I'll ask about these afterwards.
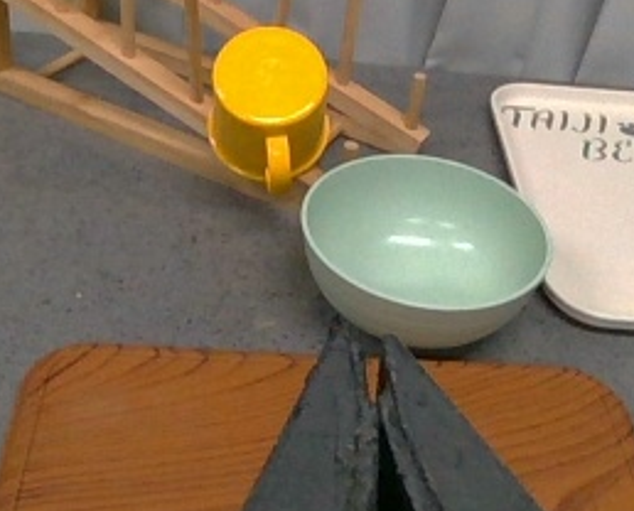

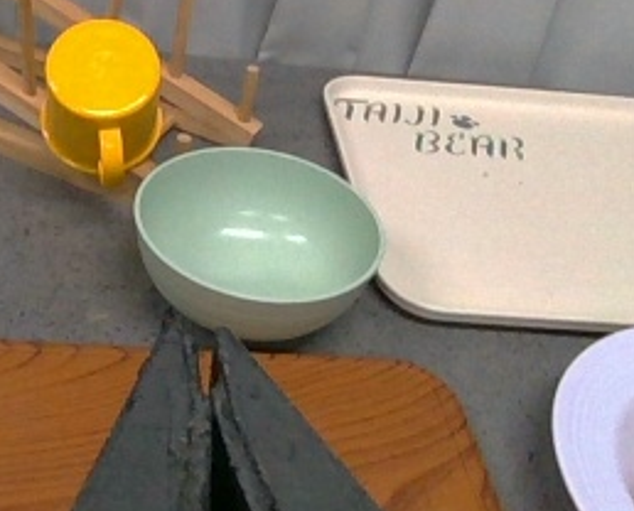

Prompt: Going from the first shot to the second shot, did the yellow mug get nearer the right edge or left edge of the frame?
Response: left edge

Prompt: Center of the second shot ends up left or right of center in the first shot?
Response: right

